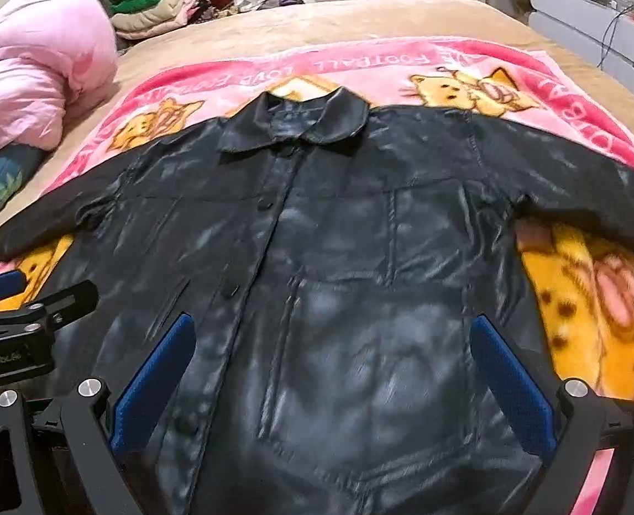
Check: the tan bed at <391, 19> nearer than 2000 millimeters to camera?
Yes

How far does point <381, 92> lie from the point of view of this shot? Answer in mm.
Around 486 millimeters

Who is nearer to the camera, point <498, 167> or point <457, 77>?
Point <498, 167>

What is the depth value of point <339, 469>? Answer in mm.
Around 164 millimeters

If I'm looking through this camera, how far away is point <164, 167>? Answer in mm.
Around 409 millimeters

Guess how far point <613, 206> is from the lens. Answer in mm.
Around 217 millimeters

What distance is point <100, 320> from the camera at? Answer in mm.
Around 252 millimeters

distance from point <381, 92> to the tan bed at <391, 19>? Answer in mm.
Around 688 millimeters

